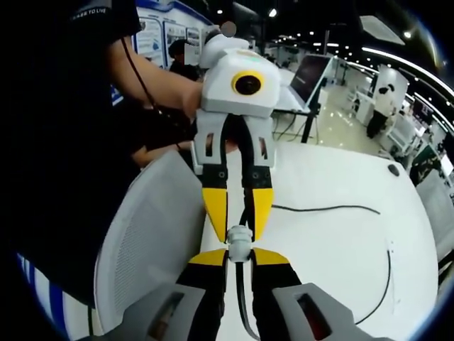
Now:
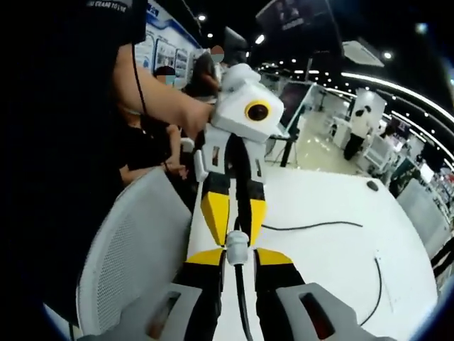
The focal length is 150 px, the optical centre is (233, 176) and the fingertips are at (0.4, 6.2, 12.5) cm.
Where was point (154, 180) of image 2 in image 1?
[168, 162]
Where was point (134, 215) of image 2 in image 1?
[149, 201]
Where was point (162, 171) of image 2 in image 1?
[176, 152]
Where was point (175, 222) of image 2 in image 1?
[192, 202]
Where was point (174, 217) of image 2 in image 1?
[191, 197]
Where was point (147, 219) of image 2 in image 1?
[162, 202]
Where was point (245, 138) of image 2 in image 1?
[246, 116]
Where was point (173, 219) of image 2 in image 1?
[190, 200]
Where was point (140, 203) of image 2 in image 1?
[155, 188]
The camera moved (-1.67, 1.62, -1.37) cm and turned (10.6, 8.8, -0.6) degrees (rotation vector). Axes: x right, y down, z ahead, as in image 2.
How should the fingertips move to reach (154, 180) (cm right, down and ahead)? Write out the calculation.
Match in image 1: (168, 162)
Lens distortion: too large to triangulate
Estimated depth ≈ 29.5 cm
Right of the camera ≈ -17.0 cm
Down from the camera ≈ 0.9 cm
Offset = (right, down, depth) - fingertips = (-17.0, 0.9, 29.5) - (0.4, 6.2, 12.5) = (-17.4, -5.3, 17.0) cm
Between the fingers? no
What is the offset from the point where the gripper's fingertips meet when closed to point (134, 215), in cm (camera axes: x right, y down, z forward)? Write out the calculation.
Match in image 1: (149, 201)
Lens distortion: too large to triangulate
Estimated depth ≈ 23.3 cm
Right of the camera ≈ -18.8 cm
Down from the camera ≈ 7.4 cm
Offset = (right, down, depth) - fingertips = (-18.8, 7.4, 23.3) - (0.4, 6.2, 12.5) = (-19.2, 1.2, 10.8) cm
Between the fingers? no
